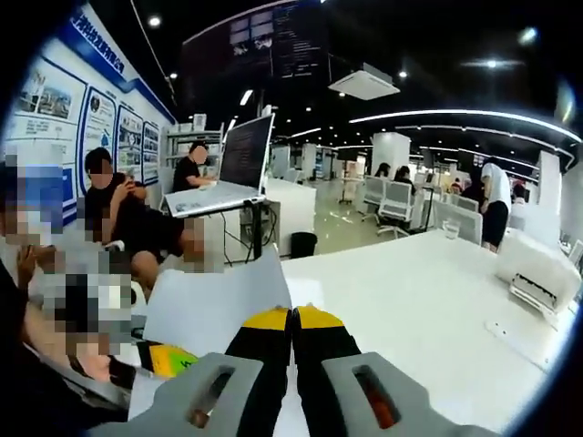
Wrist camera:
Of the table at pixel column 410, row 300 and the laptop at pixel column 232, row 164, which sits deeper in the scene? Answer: The laptop
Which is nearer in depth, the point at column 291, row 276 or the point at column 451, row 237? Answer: The point at column 291, row 276
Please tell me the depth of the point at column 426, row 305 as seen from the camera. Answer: 11.5 inches
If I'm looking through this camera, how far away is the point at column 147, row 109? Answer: 84.5 inches
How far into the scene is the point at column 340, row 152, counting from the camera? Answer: 193.8 inches
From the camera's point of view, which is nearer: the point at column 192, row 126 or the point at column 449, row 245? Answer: The point at column 449, row 245
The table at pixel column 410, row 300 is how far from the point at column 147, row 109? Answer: 151.8 inches
